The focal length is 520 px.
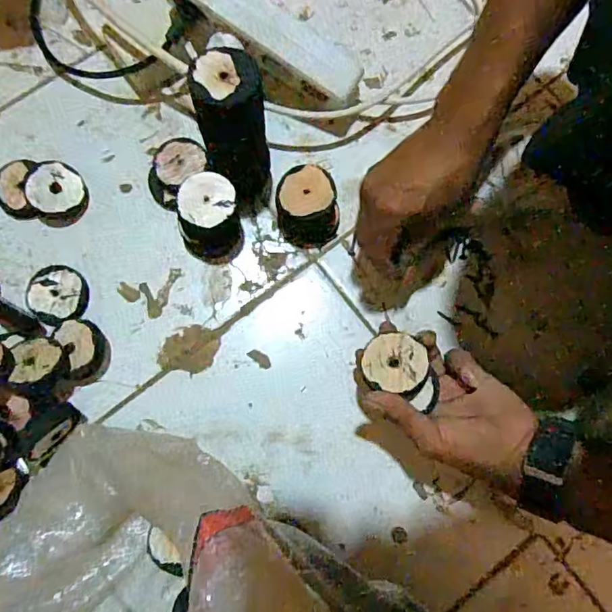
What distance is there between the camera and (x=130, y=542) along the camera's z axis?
41.7cm

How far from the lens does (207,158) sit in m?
0.48

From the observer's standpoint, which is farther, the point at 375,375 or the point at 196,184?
the point at 196,184

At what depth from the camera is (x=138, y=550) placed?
16.46 inches

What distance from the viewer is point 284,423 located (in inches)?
17.97

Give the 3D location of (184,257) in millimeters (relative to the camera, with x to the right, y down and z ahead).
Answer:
(-112, -44, 483)

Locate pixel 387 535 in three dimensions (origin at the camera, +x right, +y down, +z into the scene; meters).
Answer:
(0.068, 0.192, 0.440)

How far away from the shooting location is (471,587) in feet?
1.43

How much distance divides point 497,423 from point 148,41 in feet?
1.40

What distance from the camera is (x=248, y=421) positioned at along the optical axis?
0.45m

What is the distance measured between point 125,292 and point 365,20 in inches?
14.31

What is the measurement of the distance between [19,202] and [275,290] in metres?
0.24

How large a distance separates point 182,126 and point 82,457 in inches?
12.21

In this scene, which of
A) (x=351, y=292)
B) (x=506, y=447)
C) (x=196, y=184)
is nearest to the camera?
(x=506, y=447)

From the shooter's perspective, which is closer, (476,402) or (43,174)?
(476,402)

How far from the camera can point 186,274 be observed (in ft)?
1.57

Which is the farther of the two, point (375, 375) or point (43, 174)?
point (43, 174)

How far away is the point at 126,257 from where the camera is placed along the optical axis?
0.48 m

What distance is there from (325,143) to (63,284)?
10.86 inches

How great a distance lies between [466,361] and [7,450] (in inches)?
14.67

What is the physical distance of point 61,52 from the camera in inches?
20.29

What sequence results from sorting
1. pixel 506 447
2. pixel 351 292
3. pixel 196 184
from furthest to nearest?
pixel 351 292 > pixel 196 184 > pixel 506 447

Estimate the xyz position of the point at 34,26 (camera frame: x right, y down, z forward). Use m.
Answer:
(-0.264, -0.272, 0.510)
